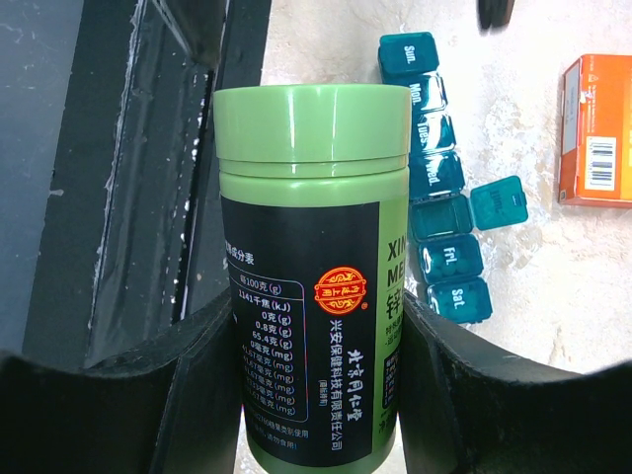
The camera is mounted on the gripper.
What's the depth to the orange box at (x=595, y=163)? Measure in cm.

25.1 centimeters

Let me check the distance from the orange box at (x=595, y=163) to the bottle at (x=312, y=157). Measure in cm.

25.2 centimeters

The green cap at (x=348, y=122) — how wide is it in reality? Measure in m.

0.015 meters

